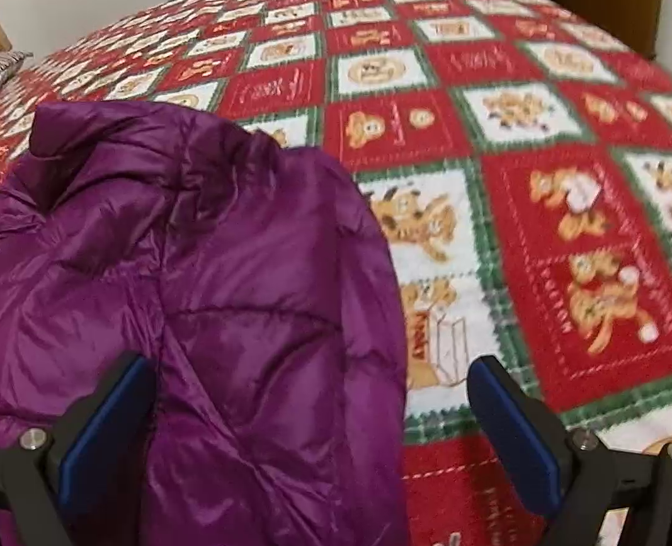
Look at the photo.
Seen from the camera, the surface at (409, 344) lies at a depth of 0.152 m.
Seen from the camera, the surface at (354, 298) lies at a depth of 0.149 m.
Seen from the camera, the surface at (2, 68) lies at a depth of 0.917 m.
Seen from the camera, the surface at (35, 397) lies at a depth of 0.115 m.
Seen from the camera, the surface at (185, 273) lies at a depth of 0.156 m.
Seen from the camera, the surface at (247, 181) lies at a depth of 0.186 m.
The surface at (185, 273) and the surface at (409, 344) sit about 0.097 m from each other.
